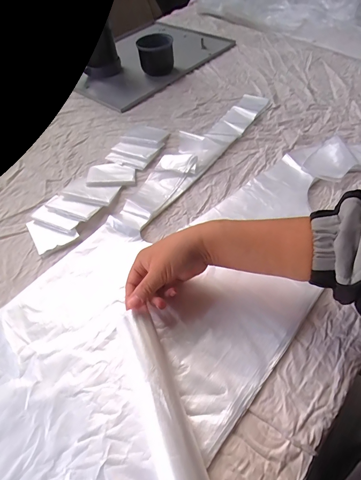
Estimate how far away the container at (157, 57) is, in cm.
77.0
